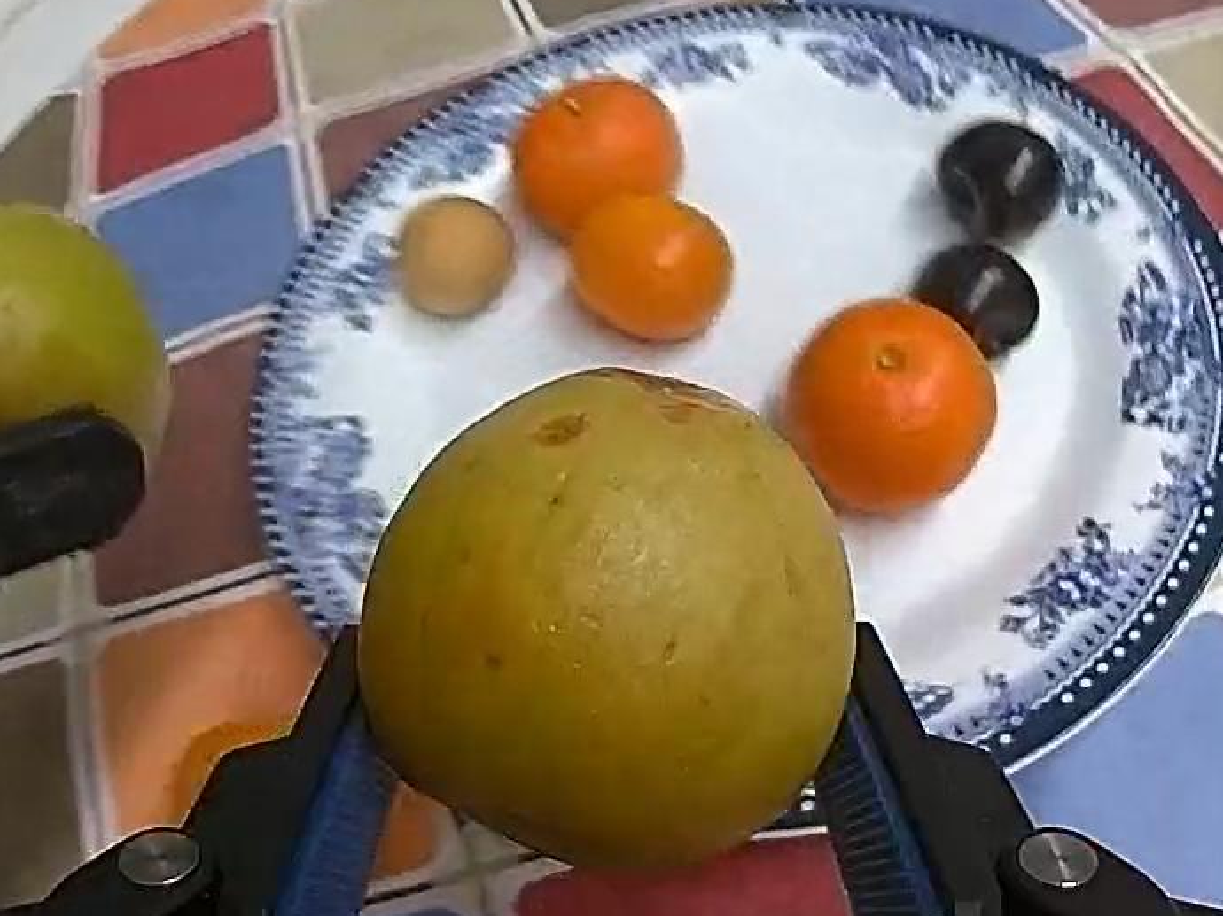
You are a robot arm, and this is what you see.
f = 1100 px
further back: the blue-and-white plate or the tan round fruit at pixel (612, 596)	The blue-and-white plate
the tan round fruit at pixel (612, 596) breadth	1.7 in
